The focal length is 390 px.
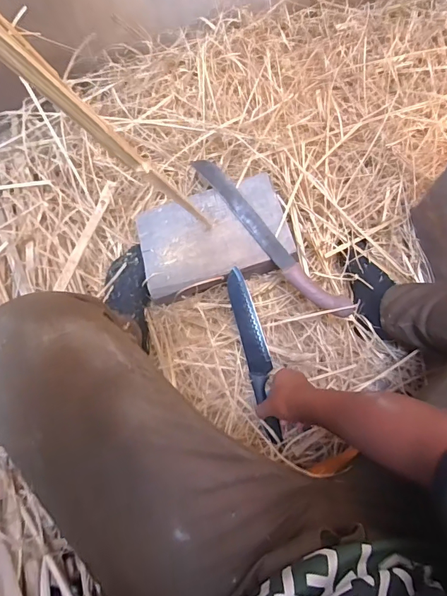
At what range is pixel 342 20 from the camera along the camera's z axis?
838 mm

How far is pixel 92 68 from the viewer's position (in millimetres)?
873

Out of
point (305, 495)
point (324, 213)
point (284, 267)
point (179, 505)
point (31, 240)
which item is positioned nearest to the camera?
point (179, 505)

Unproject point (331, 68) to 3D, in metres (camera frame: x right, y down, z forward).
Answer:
(0.246, -0.525, 0.809)

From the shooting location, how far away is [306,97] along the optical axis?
80.6cm

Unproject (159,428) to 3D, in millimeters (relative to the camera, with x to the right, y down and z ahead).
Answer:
(-52, 110, 376)

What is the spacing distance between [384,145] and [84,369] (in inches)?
28.80

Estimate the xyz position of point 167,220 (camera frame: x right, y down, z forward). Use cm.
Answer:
(-10.6, -15.5, 76.6)

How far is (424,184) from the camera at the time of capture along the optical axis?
80.0 centimetres

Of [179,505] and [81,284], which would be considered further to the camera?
[81,284]

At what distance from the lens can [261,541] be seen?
0.405 meters

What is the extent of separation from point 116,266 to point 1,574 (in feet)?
1.603

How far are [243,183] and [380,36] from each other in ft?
1.803

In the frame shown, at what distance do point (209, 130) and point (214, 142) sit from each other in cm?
4.4

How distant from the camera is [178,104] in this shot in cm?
80.4

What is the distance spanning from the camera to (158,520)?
366mm

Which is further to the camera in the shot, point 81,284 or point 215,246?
point 81,284

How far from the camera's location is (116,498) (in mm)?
357

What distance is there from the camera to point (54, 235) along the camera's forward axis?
0.843 meters

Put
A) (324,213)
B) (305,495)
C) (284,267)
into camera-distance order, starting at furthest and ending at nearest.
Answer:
(324,213), (284,267), (305,495)

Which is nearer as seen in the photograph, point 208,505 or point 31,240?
point 208,505

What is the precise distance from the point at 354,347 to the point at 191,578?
1.596 feet

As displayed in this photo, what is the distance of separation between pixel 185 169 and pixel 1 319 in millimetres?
551
